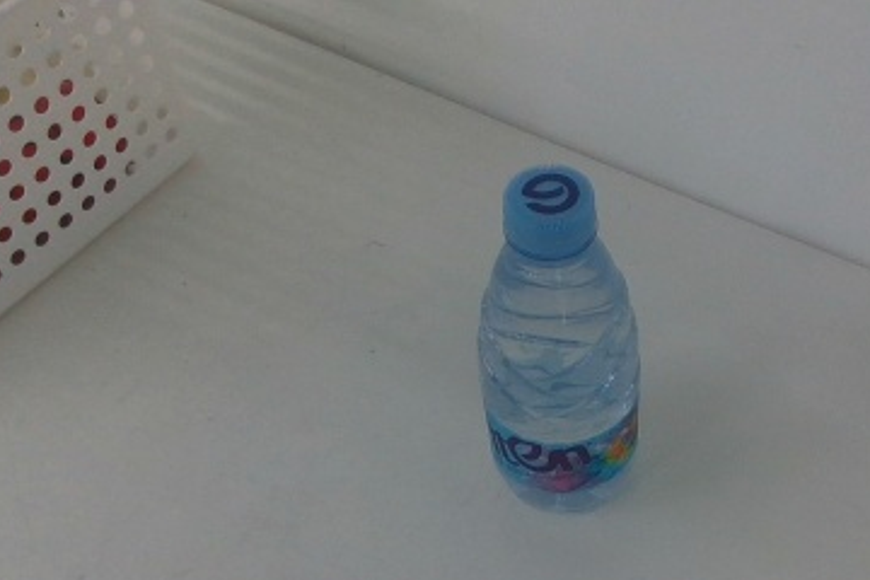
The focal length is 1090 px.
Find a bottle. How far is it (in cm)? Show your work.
Location: (559, 322)
Endpoints: (479, 339), (636, 339)
Size in pixels = 636 − 479 = 157 px
Real size ≈ 5.9 cm
Distance from the camera = focal length × real size / size in pixels = 1090 × 5.9 / 157 = 41.0 cm
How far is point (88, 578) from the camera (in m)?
0.466
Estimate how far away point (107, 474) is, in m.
0.498
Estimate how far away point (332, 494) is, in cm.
48.9
